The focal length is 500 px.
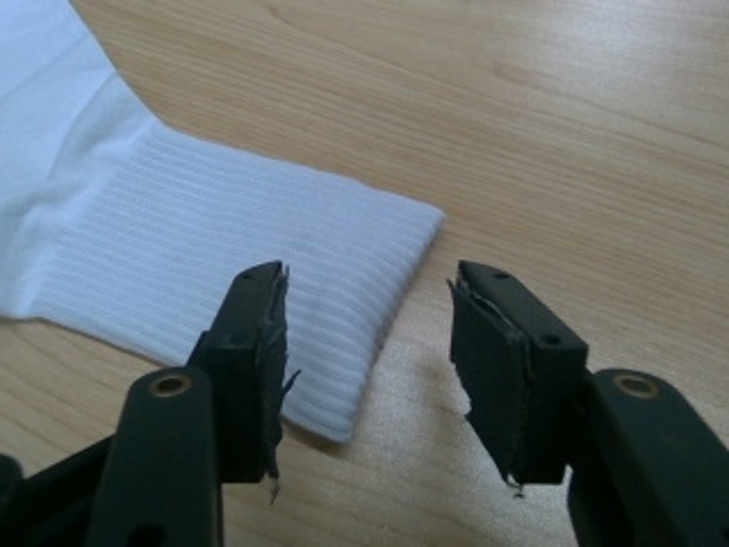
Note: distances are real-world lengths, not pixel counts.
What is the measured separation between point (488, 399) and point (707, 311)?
9.0cm

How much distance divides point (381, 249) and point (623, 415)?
0.089m

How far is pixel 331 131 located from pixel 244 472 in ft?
0.401

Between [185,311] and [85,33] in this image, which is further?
[85,33]

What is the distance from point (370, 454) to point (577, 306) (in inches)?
2.73

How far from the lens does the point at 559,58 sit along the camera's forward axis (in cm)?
17.9

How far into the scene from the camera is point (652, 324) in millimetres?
138

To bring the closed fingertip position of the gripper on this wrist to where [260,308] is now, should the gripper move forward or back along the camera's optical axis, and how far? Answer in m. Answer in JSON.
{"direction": "back", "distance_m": 0.031}

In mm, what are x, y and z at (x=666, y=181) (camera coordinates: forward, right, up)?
(157, 91, 28)

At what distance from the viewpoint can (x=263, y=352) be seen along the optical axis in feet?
0.244

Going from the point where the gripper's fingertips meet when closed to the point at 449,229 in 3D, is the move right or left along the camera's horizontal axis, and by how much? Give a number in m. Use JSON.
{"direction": "right", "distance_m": 0.025}

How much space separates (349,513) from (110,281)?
9.6cm

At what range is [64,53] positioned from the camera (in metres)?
0.187

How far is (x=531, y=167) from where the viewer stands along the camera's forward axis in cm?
16.0

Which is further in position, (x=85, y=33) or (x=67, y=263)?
(x=85, y=33)

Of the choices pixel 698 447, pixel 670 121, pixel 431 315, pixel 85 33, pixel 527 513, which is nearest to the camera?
pixel 698 447

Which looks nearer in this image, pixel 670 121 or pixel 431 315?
pixel 431 315

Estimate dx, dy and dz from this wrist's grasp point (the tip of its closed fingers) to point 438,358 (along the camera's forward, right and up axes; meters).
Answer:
(0.022, 0.019, -0.016)

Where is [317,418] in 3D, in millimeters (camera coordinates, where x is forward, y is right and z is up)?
(125, -12, -37)

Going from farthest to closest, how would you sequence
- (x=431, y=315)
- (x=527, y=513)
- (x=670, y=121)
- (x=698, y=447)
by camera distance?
1. (x=670, y=121)
2. (x=431, y=315)
3. (x=527, y=513)
4. (x=698, y=447)

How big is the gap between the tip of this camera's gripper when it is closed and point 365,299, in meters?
0.024

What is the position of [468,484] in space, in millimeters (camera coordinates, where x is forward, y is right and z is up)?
(121, 25, -51)

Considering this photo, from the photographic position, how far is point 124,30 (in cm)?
19.2

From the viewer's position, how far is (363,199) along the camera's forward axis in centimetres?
15.5

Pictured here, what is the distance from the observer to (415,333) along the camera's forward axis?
137 millimetres

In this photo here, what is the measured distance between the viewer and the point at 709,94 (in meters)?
0.170

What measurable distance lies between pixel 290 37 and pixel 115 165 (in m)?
0.081
